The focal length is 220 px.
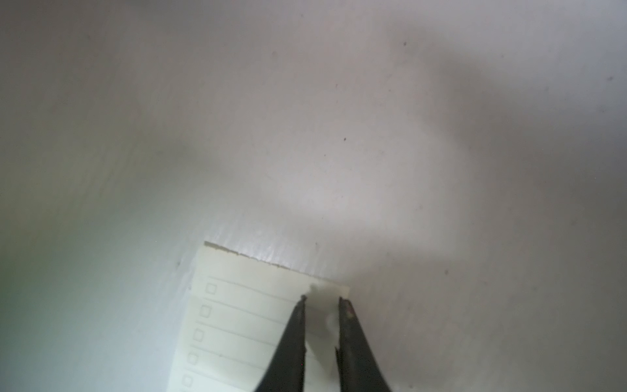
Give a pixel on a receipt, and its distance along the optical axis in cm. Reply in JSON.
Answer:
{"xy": [244, 323], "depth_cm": 10.0}

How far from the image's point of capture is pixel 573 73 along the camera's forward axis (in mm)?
93

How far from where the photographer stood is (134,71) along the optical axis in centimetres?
10.4

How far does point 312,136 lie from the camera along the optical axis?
0.324 feet

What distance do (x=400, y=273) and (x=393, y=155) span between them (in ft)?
0.160

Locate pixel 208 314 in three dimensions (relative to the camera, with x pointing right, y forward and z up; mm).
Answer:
(-51, 101, -52)

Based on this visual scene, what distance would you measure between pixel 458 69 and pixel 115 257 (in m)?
0.175

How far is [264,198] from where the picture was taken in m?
0.099

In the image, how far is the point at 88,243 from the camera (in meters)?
0.103

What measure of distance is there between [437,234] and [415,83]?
62 millimetres

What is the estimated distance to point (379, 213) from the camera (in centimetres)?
9.7

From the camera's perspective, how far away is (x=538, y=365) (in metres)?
0.093

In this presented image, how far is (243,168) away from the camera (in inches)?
3.93

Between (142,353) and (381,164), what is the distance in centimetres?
13.5

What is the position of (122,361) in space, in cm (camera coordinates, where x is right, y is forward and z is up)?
(-9.0, 10.1, -7.2)
